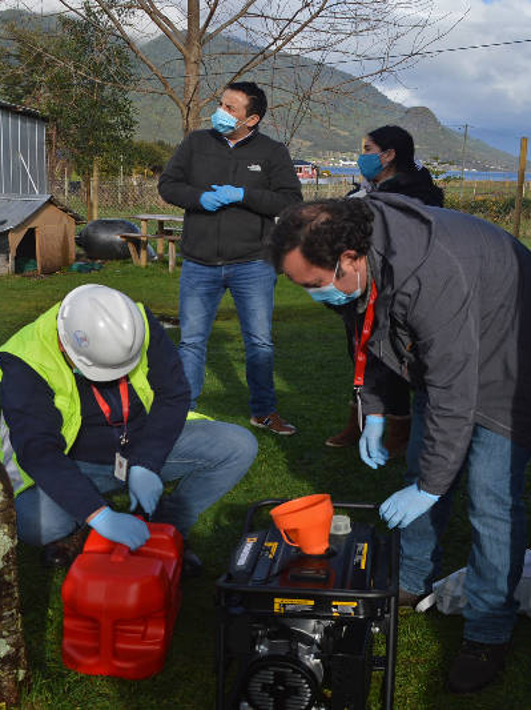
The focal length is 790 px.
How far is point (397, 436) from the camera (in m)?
4.652
